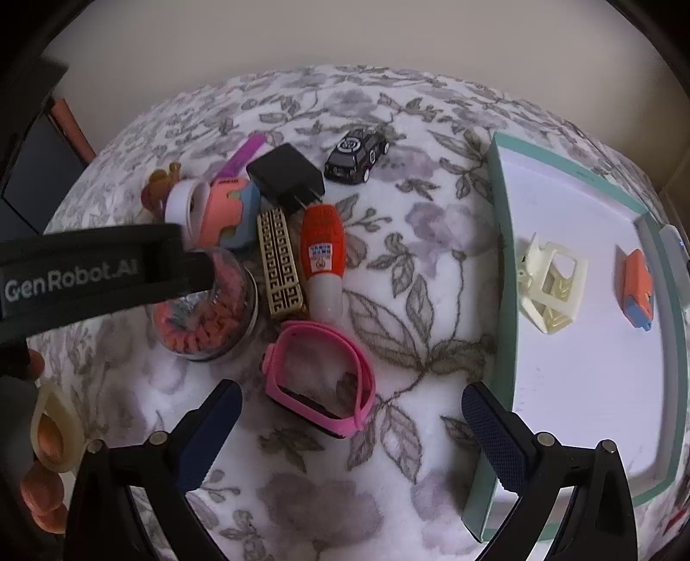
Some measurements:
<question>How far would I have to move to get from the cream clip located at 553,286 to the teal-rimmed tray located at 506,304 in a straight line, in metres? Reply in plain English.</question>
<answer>The distance separating the cream clip located at 553,286 and the teal-rimmed tray located at 506,304 is roughly 0.033 m.</answer>
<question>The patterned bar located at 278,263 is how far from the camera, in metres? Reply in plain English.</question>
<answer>The distance from the camera to the patterned bar located at 278,263 is 0.152 m.</answer>
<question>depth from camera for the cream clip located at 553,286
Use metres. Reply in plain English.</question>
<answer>Measured from the camera, the cream clip located at 553,286 is 0.119 m away.</answer>
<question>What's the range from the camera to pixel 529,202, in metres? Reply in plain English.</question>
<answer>Pixel 529,202 lies at roughly 0.172 m from the camera.</answer>
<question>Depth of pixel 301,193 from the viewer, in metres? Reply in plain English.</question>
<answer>The camera depth at pixel 301,193 is 0.172 m.</answer>
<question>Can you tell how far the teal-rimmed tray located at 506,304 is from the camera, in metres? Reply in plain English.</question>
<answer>From the lens, the teal-rimmed tray located at 506,304 is about 0.129 m away.</answer>
